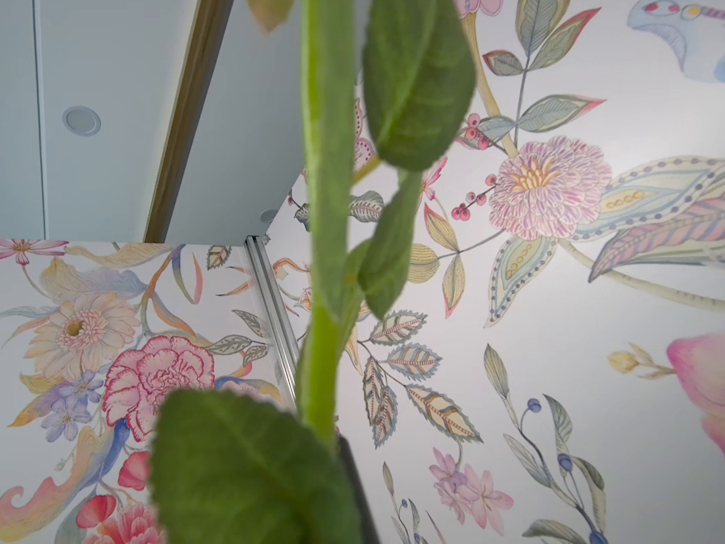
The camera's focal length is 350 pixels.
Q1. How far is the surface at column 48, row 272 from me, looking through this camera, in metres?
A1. Approximately 0.473 metres.

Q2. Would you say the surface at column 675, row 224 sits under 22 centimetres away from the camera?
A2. no

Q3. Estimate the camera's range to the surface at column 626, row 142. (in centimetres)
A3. It's 31.5 centimetres away.

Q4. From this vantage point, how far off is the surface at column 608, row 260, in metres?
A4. Roughly 0.322 metres from the viewpoint.

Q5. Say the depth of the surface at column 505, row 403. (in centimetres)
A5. The surface at column 505, row 403 sits about 38.1 centimetres away.

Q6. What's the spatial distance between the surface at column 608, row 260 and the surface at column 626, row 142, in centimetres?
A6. The distance is about 9.0 centimetres.

